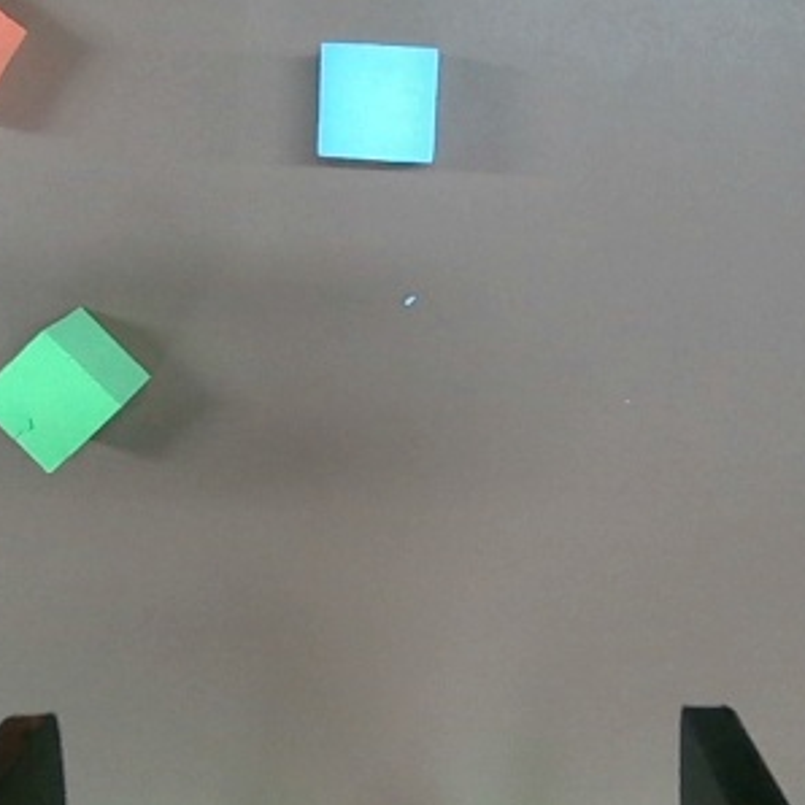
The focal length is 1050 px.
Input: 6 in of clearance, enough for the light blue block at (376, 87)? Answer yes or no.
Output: yes
